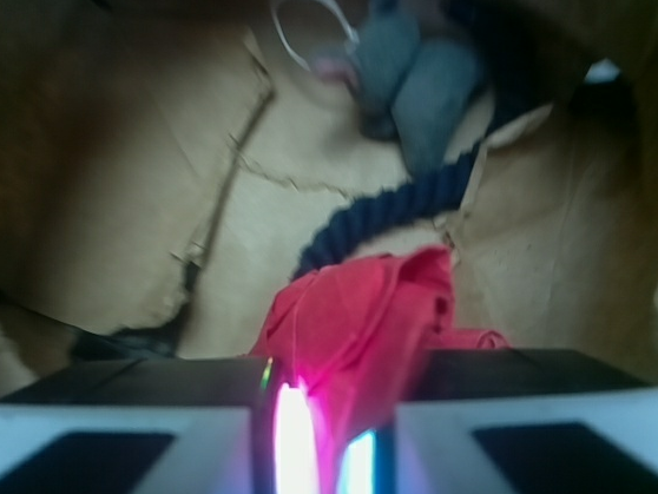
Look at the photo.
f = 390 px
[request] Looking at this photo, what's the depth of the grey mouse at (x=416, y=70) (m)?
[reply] 0.153 meters.
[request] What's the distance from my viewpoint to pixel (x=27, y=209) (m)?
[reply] 0.171 meters.
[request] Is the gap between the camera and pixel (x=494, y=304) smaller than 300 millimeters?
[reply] Yes.
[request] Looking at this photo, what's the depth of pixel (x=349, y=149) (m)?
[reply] 0.182 meters.
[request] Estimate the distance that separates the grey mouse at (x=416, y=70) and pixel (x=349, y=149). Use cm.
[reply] 4.6 centimeters.
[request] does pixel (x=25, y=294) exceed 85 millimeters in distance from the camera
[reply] Yes.
